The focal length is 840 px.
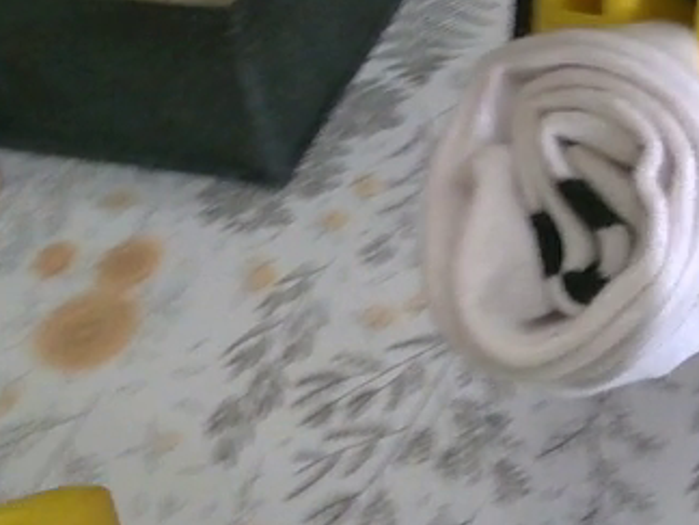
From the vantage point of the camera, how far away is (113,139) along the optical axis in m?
0.46

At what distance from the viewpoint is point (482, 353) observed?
119mm

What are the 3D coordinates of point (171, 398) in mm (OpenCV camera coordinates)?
(-71, 55, 361)

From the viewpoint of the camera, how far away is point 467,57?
50.8 centimetres

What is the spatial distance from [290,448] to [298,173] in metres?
0.17

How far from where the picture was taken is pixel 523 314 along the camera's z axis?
12.4cm

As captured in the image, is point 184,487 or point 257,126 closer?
point 184,487

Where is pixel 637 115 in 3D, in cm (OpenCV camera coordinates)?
(4.2, -2.2, 11.9)

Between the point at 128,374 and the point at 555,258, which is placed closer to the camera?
the point at 555,258

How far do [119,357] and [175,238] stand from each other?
0.07 m

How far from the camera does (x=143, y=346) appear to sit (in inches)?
15.07

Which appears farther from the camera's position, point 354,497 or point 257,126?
point 257,126

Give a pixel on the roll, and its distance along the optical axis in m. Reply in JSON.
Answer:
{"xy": [581, 212], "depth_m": 0.126}

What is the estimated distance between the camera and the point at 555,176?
0.13 metres

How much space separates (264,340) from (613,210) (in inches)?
10.45

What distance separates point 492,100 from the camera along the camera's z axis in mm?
137

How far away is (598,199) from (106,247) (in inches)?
13.61

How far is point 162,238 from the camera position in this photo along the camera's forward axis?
0.43m
